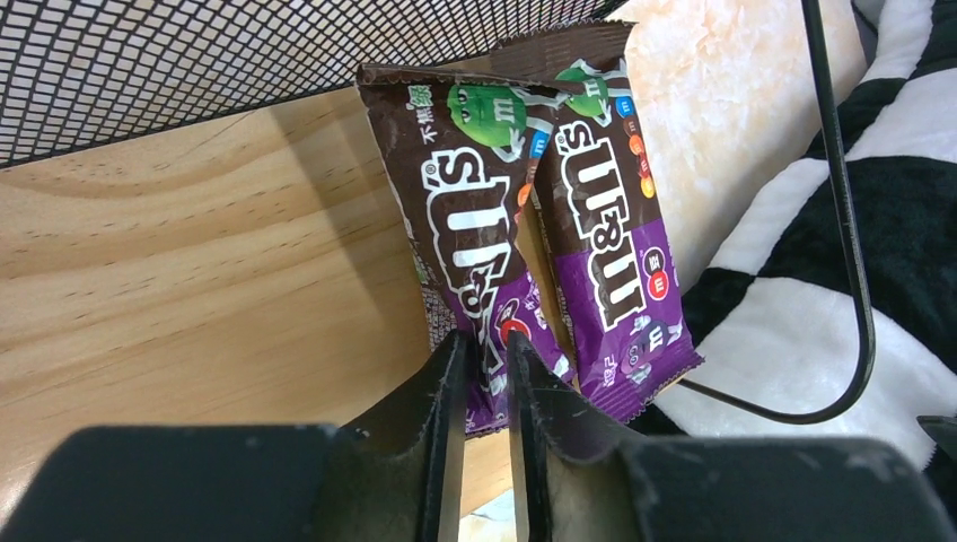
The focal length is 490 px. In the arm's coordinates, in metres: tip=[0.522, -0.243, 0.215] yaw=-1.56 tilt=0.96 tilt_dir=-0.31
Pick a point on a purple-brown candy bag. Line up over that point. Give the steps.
Purple-brown candy bag: at (468, 226)
Spot straight below the gripper: (486, 334)
Error right in the picture ≈ -0.014 m
Error up in the picture ≈ 0.030 m
Picture right, in the arm's axes = (cos(yaw), sin(yaw)) = (cos(-1.56), sin(-1.56)) = (0.011, -1.000)
Picture up, in the arm's axes = (-sin(yaw), cos(yaw)) = (1.000, 0.011)
Move = error right * picture right + error up * picture up = -0.014 * (0.011, -1.000) + 0.030 * (1.000, 0.011) = (0.030, 0.014) m
Target = tip + move = (0.522, -0.243) + (0.030, 0.014) = (0.552, -0.229) m
Length of the move = sqrt(0.030^2 + 0.014^2) = 0.033 m
Already lined up (within 0.02 m)? 0.033 >= 0.02, so no
